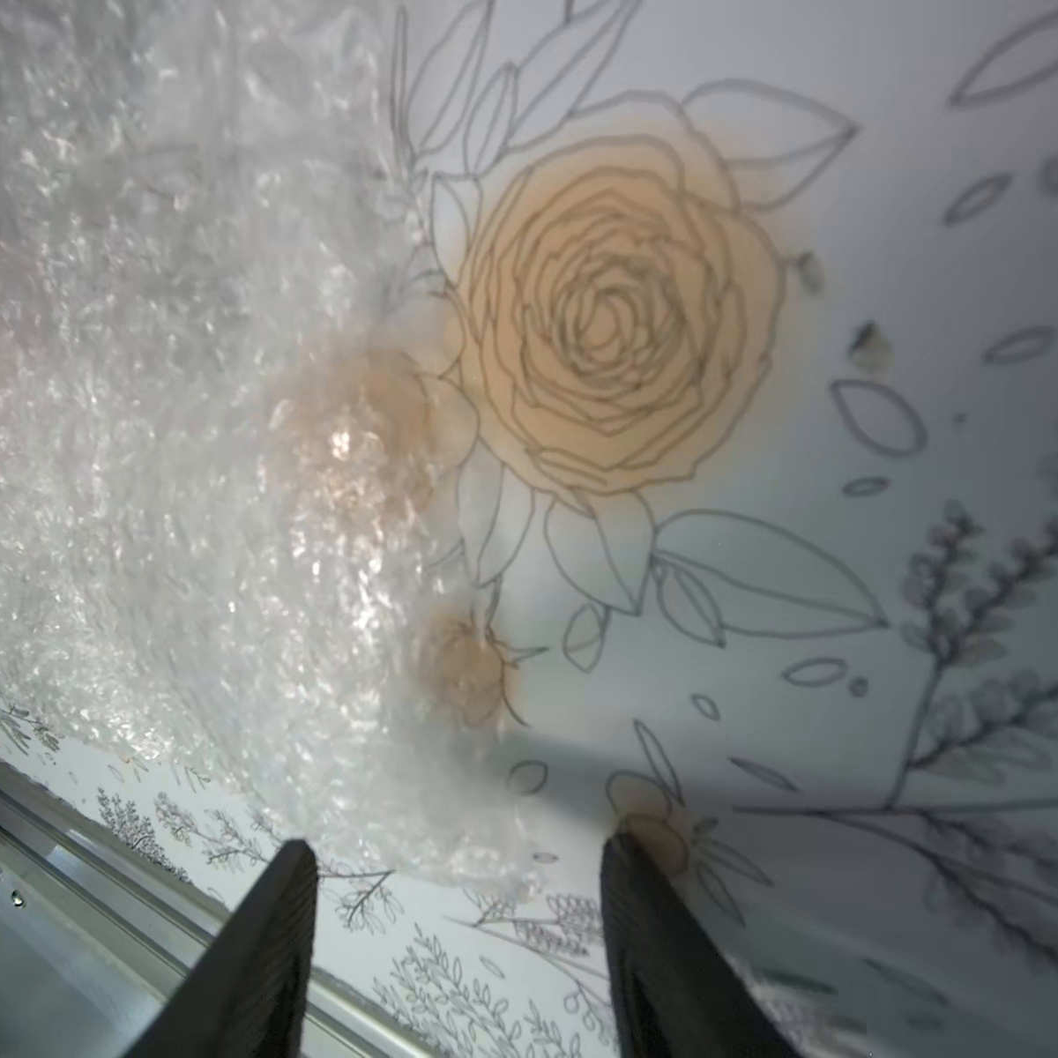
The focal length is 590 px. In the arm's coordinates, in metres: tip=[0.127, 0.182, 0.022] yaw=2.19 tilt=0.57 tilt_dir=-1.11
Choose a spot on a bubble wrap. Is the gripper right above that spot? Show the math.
Bubble wrap: pixel (111, 458)
Spot straight below the gripper: (495, 812)
Gap right in the image ~ -0.099 m
Gap up in the image ~ 0.047 m
Image right, in the arm's axes = (cos(yaw), sin(yaw)) = (cos(2.19), sin(2.19)) = (-0.580, 0.814)
Image up, in the arm's axes = (-sin(yaw), cos(yaw)) = (-0.814, -0.580)
Move = gap right * image right + gap up * image up = -0.099 * (-0.580, 0.814) + 0.047 * (-0.814, -0.580) = (0.019, -0.108) m
Target = tip + move = (0.127, 0.182) + (0.019, -0.108) = (0.146, 0.074) m
Length of the move = sqrt(0.019**2 + (-0.108)**2) = 0.110 m
Lined up (within 0.02 m)? 0.110 >= 0.02, so no
